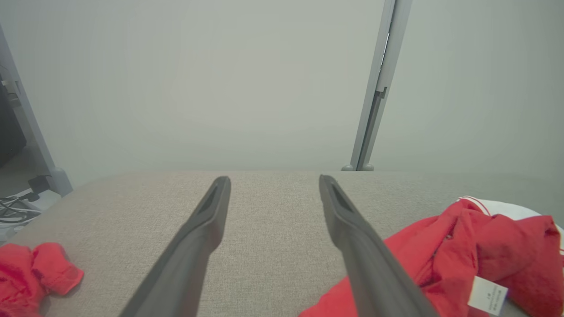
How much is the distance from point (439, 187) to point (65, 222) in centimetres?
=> around 62.8 cm
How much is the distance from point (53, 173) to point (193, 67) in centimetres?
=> around 57.2 cm
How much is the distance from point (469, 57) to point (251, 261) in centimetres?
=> around 83.9 cm
